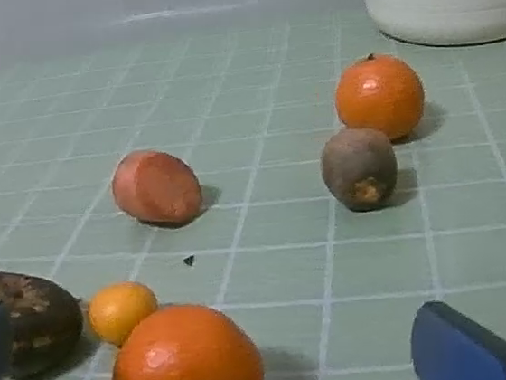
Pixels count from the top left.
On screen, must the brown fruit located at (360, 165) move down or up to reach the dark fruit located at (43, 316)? down
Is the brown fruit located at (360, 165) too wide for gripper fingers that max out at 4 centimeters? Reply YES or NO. NO.
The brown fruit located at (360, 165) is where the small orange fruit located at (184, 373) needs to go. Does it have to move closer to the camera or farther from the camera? farther
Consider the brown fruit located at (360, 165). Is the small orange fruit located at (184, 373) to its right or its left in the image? left
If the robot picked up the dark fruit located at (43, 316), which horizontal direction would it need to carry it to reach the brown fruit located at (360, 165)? right
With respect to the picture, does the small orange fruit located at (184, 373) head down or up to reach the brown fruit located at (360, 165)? up
